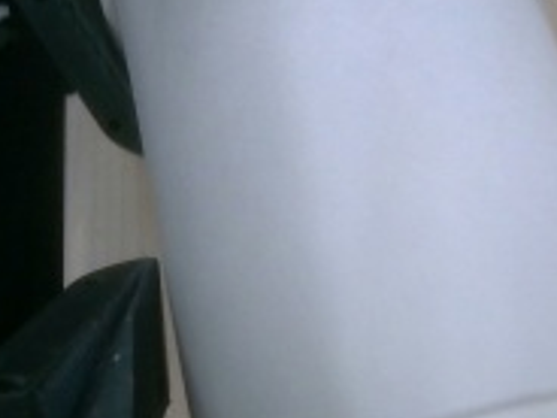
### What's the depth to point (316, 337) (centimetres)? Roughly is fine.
7 centimeters

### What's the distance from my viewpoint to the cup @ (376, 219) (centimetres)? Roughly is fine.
7 centimeters

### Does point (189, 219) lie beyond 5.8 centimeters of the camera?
yep

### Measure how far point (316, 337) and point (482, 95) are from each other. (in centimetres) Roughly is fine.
3 centimeters

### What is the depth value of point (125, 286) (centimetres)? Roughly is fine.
9 centimeters

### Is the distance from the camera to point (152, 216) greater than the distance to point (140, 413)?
yep

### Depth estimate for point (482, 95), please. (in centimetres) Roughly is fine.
7 centimeters

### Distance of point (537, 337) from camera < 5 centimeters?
nope

